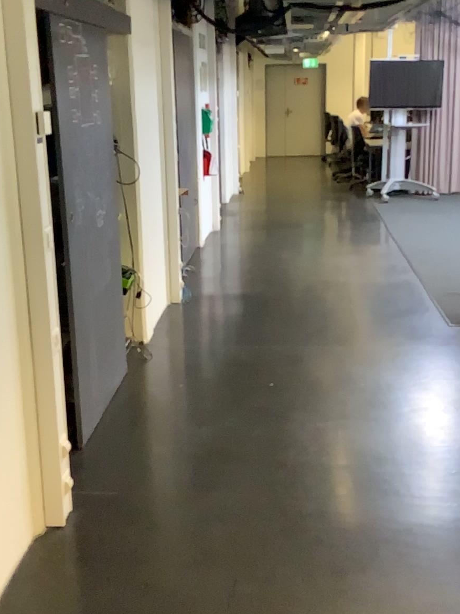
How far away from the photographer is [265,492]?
3353 millimetres

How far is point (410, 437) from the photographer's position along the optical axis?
3806 millimetres

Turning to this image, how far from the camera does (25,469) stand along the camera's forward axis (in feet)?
9.65

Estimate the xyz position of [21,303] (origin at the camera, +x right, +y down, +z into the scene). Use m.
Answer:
(-0.72, -0.01, 2.87)

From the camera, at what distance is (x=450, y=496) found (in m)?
3.27

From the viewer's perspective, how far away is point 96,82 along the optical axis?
3800 millimetres

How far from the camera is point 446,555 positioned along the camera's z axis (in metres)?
2.87

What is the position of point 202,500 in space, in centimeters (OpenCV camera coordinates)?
(-11, 76, 331)

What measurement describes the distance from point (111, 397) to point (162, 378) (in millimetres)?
463

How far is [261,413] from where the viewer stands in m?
4.14

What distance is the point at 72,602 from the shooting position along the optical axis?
2679 mm

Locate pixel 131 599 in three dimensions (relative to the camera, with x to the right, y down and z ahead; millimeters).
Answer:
(-313, 930, 2687)

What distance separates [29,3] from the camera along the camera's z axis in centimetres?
274
